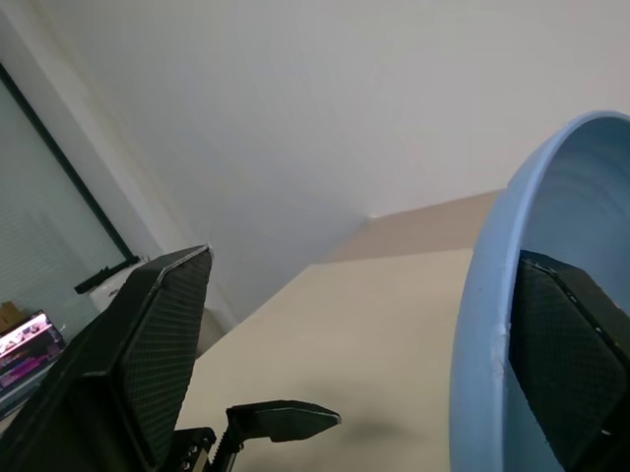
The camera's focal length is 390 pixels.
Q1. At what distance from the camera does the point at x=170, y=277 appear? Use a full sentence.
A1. In camera coordinates, the point at x=170, y=277 has a depth of 0.074 m.

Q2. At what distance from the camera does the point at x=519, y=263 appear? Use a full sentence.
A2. In camera coordinates, the point at x=519, y=263 has a depth of 0.078 m.

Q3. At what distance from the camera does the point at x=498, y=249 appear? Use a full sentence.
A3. In camera coordinates, the point at x=498, y=249 has a depth of 0.081 m.

